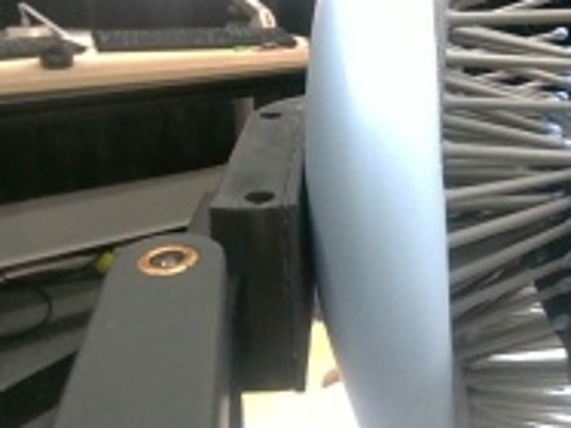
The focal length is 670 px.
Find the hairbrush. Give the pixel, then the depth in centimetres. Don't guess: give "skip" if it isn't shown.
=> (389, 233), 7.8 centimeters
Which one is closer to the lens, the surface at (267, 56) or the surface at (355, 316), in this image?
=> The surface at (355, 316)
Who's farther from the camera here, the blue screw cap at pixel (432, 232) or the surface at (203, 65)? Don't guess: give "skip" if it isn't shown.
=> skip
